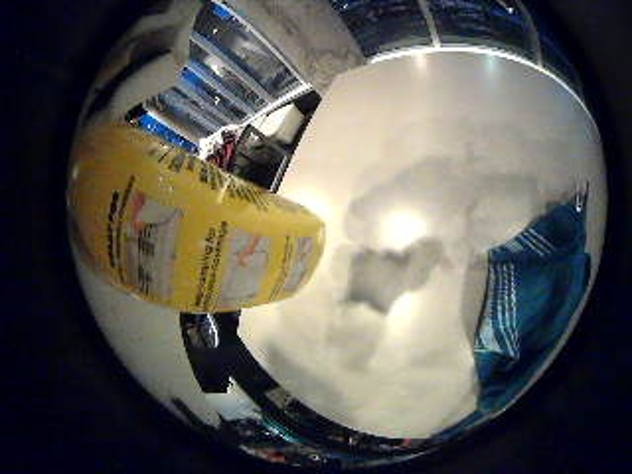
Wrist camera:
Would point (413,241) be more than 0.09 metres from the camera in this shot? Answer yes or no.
Yes.
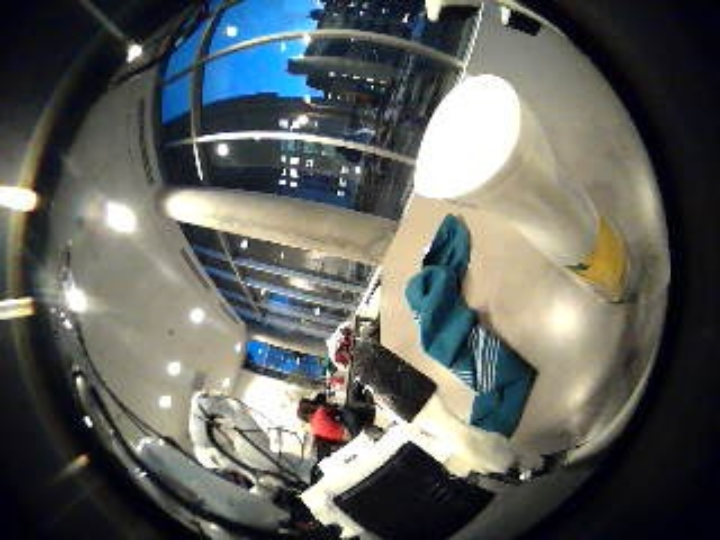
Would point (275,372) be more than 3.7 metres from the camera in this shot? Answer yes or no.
Yes.
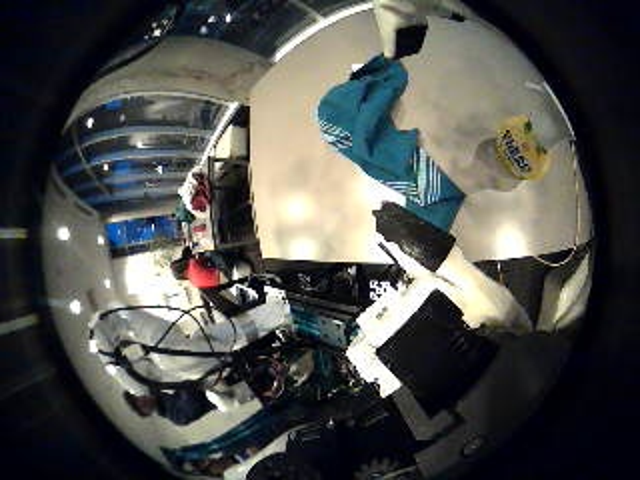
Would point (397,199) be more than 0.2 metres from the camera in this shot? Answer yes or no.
Yes.
